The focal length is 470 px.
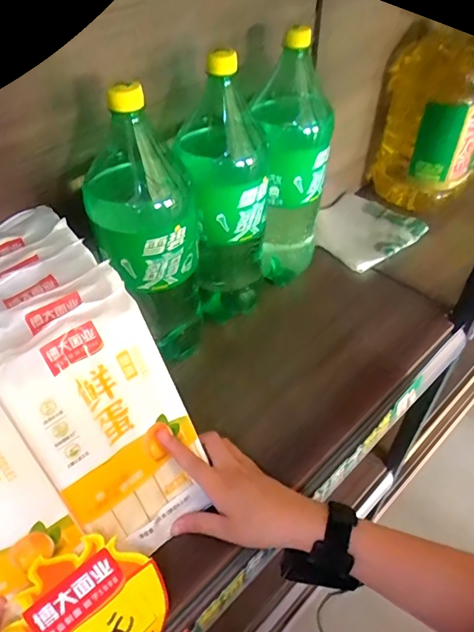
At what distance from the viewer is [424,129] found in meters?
0.762

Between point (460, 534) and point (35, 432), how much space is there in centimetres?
148.7

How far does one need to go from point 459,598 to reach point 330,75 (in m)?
0.764

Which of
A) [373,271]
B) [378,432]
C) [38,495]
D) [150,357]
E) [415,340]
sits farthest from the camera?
[373,271]

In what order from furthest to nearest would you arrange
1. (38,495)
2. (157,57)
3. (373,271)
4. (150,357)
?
(373,271) → (157,57) → (150,357) → (38,495)

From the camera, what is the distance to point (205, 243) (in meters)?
0.536

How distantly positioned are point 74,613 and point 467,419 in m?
1.560

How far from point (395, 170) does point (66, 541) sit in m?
0.729

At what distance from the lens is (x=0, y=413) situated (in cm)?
34.4

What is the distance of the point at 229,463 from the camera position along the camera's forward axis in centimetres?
46.6

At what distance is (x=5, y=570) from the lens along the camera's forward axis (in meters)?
0.354

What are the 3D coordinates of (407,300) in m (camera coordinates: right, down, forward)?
(0.235, -0.022, 0.649)

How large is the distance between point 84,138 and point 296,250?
12.66 inches

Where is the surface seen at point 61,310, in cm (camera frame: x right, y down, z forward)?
(-14.6, -0.5, 39.0)

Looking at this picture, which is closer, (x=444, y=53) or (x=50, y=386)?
(x=50, y=386)

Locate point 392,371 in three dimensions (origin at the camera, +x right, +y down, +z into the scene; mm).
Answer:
(208, 75, 628)

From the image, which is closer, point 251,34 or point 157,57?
point 157,57

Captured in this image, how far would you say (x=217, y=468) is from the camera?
1.499 feet

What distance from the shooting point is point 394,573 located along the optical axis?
1.309ft

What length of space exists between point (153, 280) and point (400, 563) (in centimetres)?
33.9

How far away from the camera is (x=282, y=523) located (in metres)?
0.420

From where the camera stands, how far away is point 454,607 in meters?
0.376

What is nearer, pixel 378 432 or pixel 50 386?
pixel 50 386
